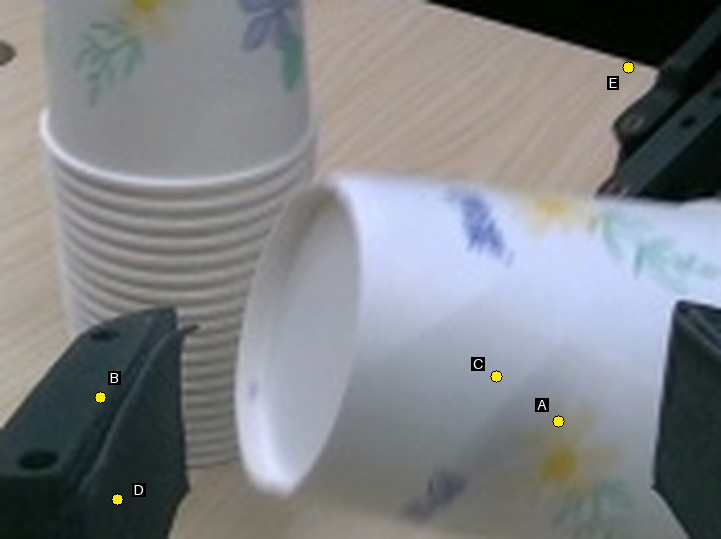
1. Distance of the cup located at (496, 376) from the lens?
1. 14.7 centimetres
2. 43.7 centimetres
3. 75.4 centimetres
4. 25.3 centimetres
1.
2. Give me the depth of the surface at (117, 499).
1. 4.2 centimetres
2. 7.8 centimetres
2.
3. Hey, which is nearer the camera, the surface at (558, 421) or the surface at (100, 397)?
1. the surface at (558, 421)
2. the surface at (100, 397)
2.
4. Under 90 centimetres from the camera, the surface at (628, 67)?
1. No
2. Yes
2.
